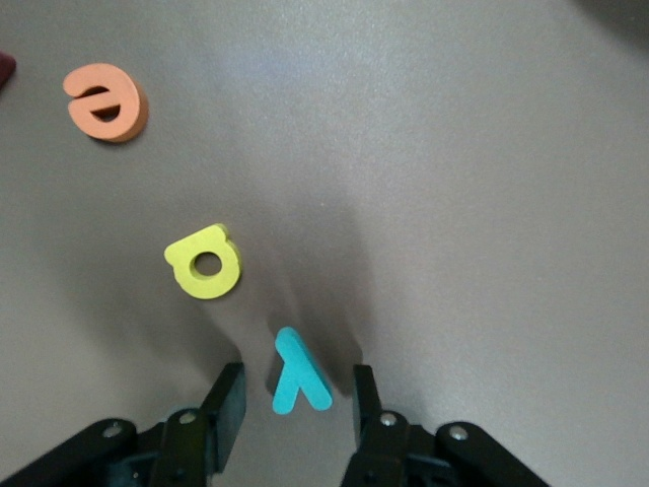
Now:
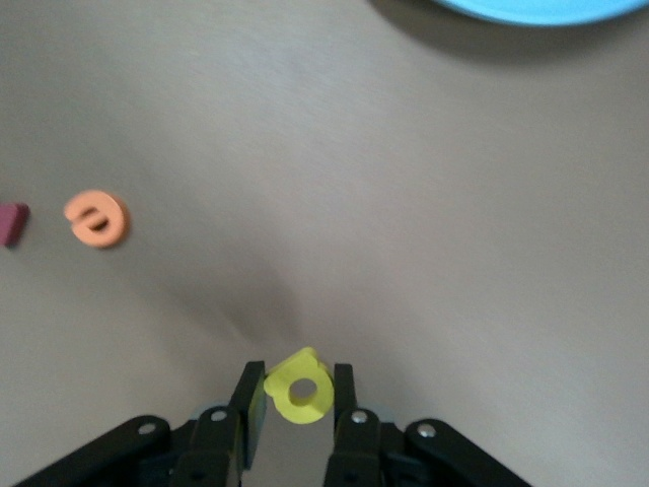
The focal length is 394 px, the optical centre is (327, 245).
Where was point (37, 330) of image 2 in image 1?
out of view
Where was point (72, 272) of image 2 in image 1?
[55, 163]
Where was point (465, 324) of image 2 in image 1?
[514, 352]
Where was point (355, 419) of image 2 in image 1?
on the gripper
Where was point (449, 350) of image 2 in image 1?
[487, 377]
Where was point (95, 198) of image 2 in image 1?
[110, 76]
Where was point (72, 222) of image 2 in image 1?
[71, 98]
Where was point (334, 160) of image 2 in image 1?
[420, 115]
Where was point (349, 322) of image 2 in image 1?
[382, 315]
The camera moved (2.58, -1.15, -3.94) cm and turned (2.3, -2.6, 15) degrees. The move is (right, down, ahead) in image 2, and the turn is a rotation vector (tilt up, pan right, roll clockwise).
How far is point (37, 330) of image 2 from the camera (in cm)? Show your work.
Match in image 1: out of view, so can't triangulate
Depth ≈ 19.2 cm
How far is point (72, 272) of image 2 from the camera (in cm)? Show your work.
Match in image 1: (55, 163)
Lens distortion: small
With the camera's turn undone = (55, 163) rotated by (-2.3, 2.6, -15) degrees = (72, 250)
Disparity in y = 250 − 272 = -22 px
Pixels from centre = 250 − 245 = 5 px
Depth = (focal length × move down − pixels from centre × move ahead) / disparity = (394 × (-1.15) − 5 × (-3.94)) / (-22) = (-453.1 − (-19.7)) / (-22) = -433.4 / (-22) = 19.7 cm
